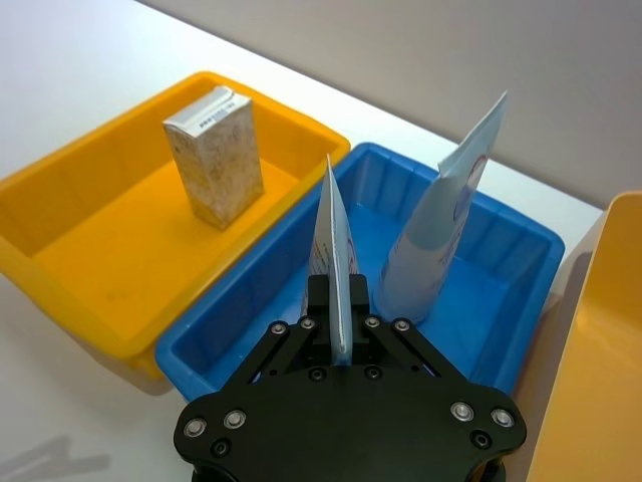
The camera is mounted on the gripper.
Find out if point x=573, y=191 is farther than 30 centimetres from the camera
yep

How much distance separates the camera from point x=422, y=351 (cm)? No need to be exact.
14 centimetres

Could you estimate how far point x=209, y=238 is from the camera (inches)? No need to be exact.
14 inches

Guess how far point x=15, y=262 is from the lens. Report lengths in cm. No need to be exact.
24 centimetres

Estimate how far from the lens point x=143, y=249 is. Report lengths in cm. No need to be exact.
34 centimetres

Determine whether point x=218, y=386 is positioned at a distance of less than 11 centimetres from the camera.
nope

